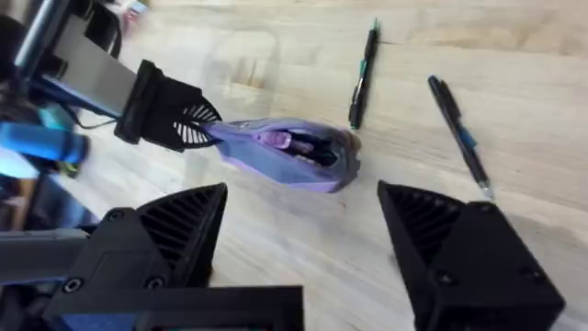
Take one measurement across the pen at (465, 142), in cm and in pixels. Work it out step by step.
Real size ≈ 14.5 cm
Endpoints: (433, 75), (493, 199)
Size in the image = sqrt((493 - 433)^2 + (199 - 75)^2) = 138 px
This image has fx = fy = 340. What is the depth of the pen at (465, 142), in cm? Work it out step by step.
Distance = focal length * real size / size in the image = 340 * 14.5 / 138 = 35.7 cm
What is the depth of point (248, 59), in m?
0.565
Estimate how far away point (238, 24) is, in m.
0.595
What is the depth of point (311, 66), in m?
0.485
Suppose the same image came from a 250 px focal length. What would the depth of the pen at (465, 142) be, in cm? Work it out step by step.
Distance = focal length * real size / size in the image = 250 * 14.5 / 138 = 26.3 cm
